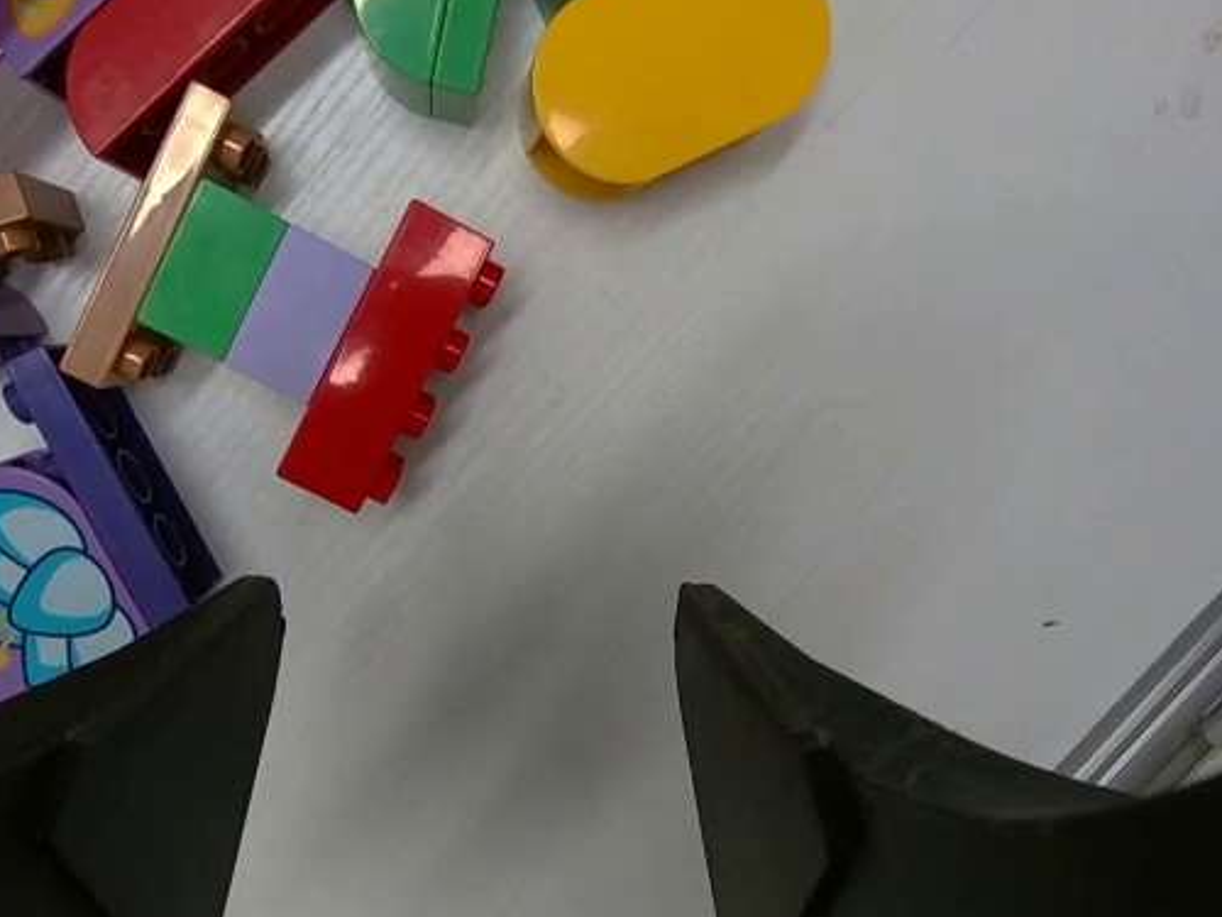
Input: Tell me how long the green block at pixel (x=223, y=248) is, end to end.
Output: Around 3.1cm
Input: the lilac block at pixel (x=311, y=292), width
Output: Around 1.9cm
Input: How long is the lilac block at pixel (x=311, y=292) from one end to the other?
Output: Around 3.1cm
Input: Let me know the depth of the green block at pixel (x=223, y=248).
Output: Around 19.2cm
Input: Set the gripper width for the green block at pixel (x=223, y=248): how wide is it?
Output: Around 1.9cm
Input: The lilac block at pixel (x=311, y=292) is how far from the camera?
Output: Around 19.6cm
